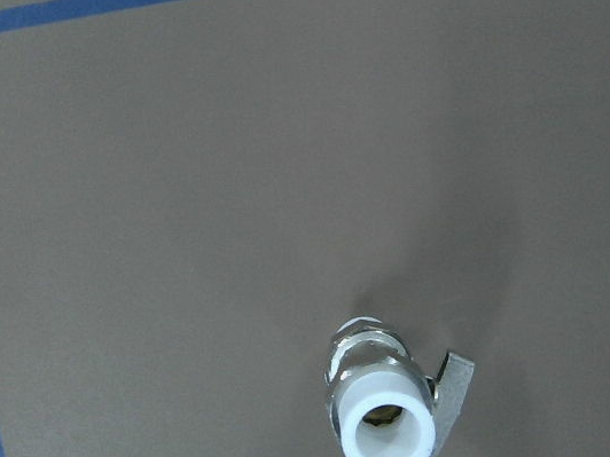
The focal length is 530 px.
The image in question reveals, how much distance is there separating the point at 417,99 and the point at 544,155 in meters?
0.071

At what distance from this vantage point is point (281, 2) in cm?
26.3

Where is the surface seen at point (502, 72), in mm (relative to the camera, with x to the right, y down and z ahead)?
(99, -78, 265)

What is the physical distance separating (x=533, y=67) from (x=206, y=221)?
18.2 cm

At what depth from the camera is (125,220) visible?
27.6 cm

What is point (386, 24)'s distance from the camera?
0.264 meters

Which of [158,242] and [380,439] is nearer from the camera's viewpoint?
[380,439]

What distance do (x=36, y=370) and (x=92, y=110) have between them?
140 mm

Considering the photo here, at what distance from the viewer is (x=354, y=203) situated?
27.3 centimetres

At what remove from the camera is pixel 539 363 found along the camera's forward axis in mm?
280

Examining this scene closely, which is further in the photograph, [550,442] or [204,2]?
[550,442]

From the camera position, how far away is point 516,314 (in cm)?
27.8

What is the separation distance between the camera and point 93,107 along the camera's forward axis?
270 mm

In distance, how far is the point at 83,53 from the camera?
267 millimetres

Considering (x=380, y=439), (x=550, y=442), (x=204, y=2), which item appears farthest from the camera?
(x=550, y=442)

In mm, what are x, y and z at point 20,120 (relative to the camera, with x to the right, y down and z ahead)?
(-141, -53, 271)

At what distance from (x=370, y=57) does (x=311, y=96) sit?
0.115 ft

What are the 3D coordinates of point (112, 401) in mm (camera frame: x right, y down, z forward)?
(-103, 93, 286)

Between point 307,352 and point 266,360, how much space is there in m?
0.022

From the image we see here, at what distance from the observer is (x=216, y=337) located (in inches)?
11.08

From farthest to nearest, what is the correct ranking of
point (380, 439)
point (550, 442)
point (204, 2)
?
point (550, 442), point (204, 2), point (380, 439)

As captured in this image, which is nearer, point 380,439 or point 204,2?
point 380,439

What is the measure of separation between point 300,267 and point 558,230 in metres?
0.136
